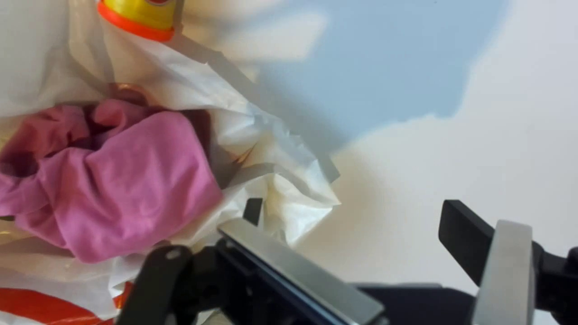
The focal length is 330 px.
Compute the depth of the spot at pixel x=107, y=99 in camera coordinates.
263 millimeters
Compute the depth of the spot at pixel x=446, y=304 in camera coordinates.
87 millimeters
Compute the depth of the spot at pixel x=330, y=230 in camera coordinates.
381 millimeters
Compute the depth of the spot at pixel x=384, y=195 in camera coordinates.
342 millimeters
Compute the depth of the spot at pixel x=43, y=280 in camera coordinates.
287 millimeters
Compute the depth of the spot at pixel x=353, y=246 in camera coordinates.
392 millimeters
